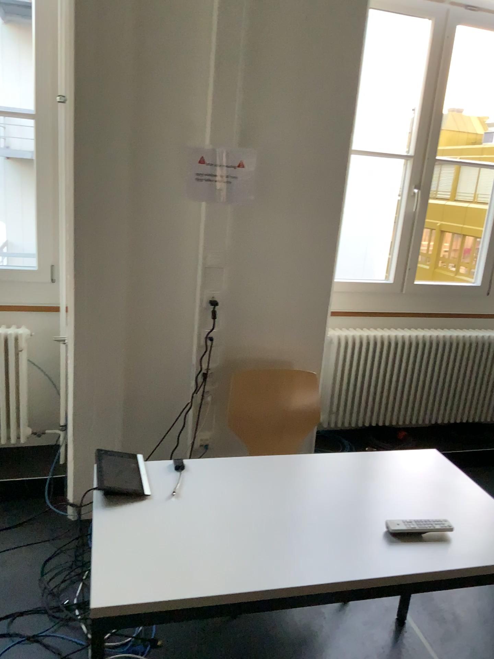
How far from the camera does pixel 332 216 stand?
2.52m

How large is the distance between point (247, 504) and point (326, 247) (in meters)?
1.38

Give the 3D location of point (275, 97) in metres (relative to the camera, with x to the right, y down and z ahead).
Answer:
(0.12, -0.95, 2.33)

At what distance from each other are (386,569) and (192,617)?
693 mm

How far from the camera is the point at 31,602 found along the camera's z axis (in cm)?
205

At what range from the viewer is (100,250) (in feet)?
7.48

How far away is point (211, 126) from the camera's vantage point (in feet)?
7.41

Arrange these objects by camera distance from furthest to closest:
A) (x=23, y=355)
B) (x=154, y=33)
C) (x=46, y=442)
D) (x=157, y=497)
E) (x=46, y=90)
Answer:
(x=46, y=442), (x=23, y=355), (x=46, y=90), (x=154, y=33), (x=157, y=497)

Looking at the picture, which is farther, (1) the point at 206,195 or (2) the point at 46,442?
(2) the point at 46,442

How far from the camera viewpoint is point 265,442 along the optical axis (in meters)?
2.38

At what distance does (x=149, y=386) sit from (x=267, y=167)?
1.12 m

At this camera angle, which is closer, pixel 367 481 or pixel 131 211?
pixel 367 481

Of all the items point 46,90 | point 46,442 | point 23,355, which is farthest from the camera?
point 46,442

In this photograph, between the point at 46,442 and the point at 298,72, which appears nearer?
the point at 298,72

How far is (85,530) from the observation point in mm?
2516

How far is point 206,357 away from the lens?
2.49 meters

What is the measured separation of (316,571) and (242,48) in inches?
76.9

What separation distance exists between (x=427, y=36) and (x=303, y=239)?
1.47m

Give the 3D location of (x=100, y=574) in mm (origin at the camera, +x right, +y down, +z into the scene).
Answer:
(-328, 567, 1232)

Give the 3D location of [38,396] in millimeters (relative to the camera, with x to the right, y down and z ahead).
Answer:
(-1100, 393, 2902)

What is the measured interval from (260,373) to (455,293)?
1.66 metres

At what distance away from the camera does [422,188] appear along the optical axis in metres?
3.18

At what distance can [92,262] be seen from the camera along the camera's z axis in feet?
7.51
